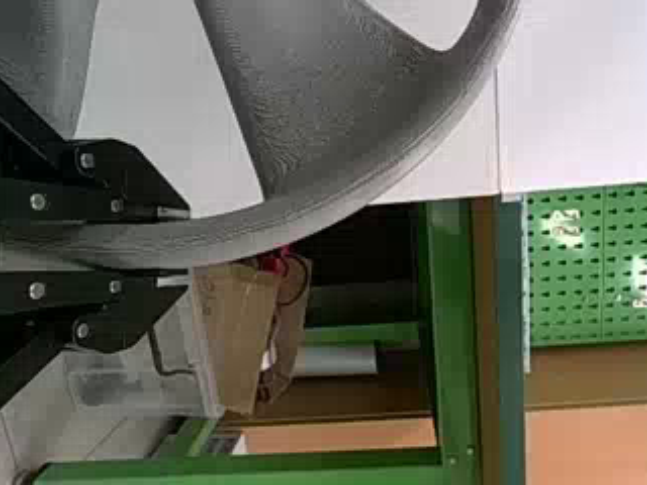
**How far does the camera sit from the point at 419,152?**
13.5 cm

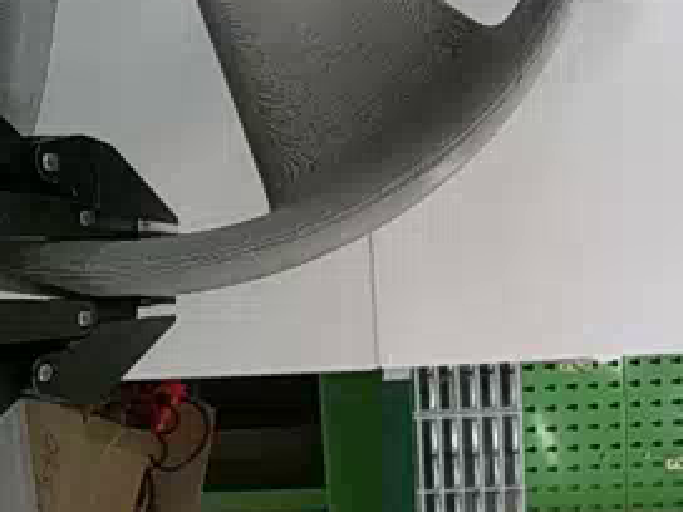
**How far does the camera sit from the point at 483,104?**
13.5 cm

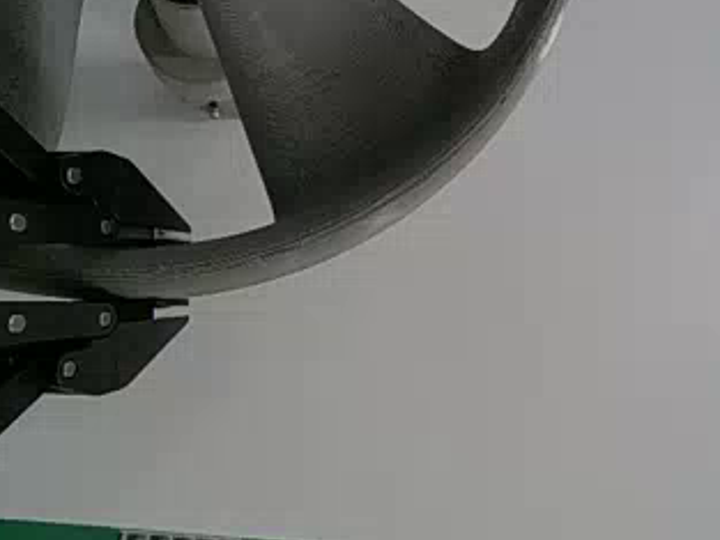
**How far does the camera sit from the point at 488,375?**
34.7 cm

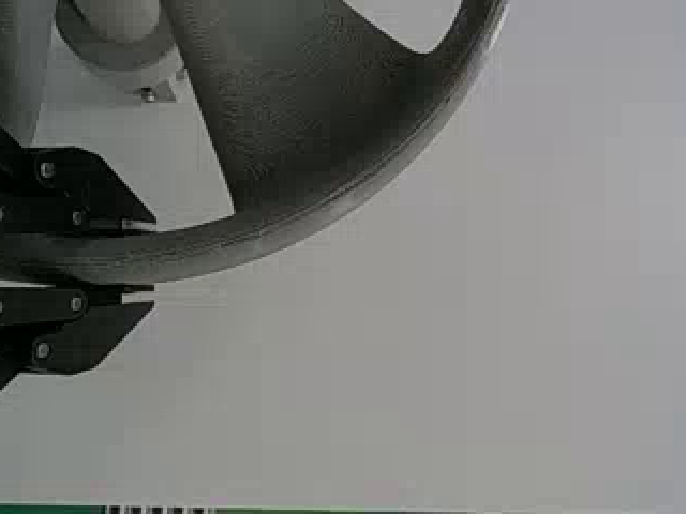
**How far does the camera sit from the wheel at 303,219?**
13.1 cm

